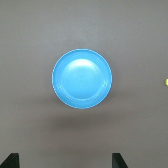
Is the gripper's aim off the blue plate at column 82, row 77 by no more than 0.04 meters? Nope.
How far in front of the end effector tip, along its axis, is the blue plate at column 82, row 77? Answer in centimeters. Around 38.3 centimeters forward.
